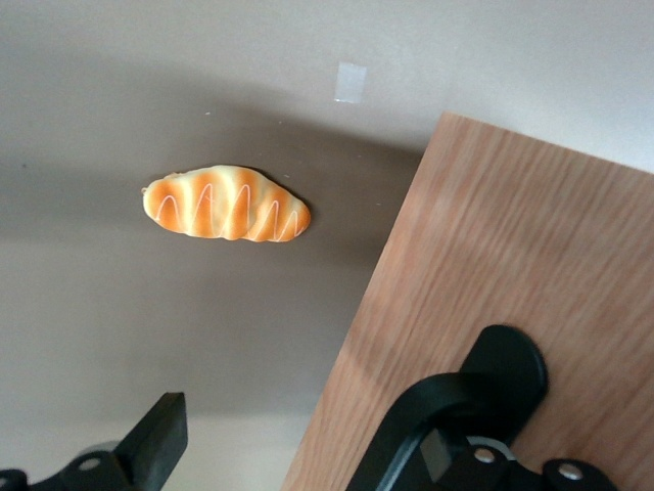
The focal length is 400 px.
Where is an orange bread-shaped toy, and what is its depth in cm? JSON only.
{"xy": [227, 204], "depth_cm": 30.9}
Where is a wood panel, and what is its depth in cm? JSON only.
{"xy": [492, 246], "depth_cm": 15.0}
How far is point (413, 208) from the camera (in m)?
0.196
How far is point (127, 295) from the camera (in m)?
0.356
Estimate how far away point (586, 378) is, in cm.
11.4
